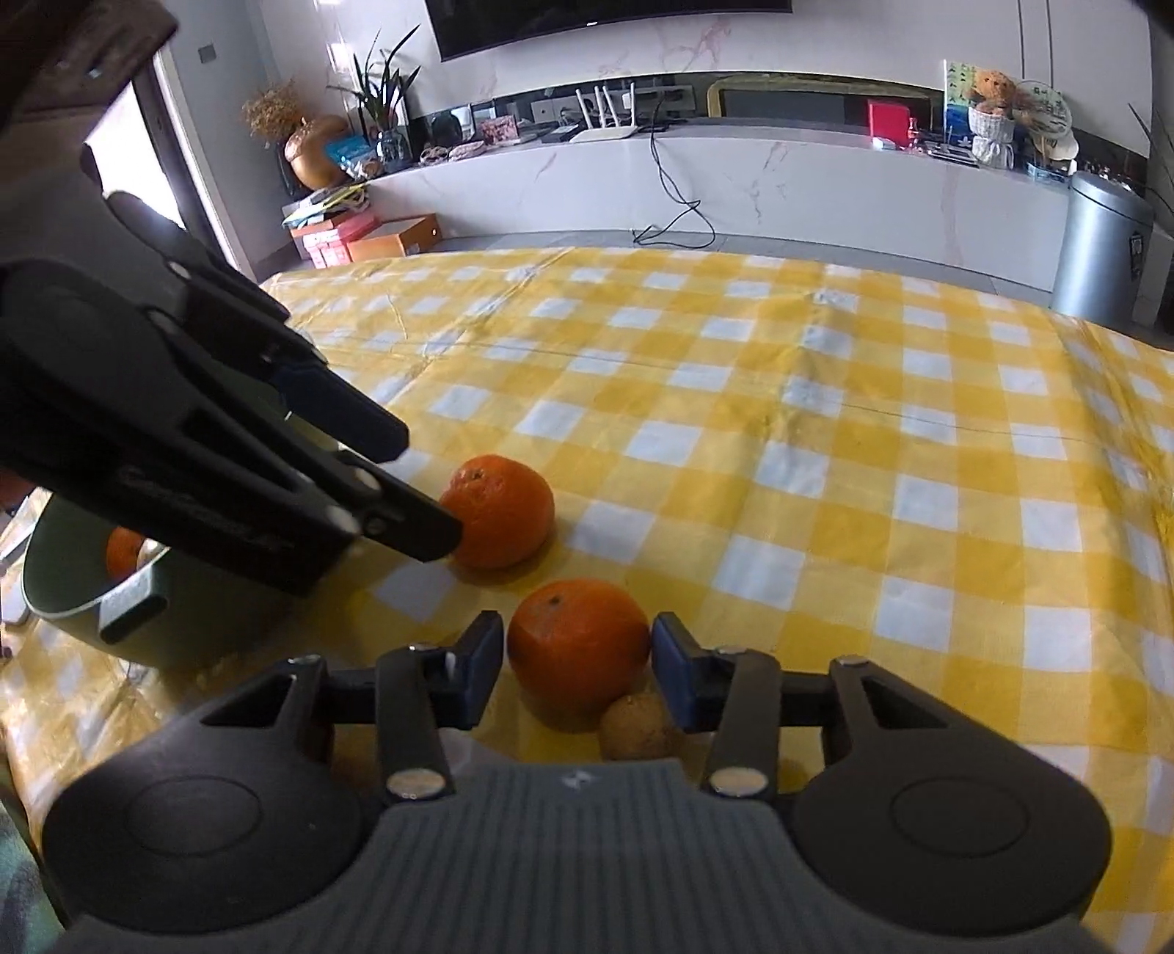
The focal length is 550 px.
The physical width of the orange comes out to 1.5 in.
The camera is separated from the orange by 5.2 in.
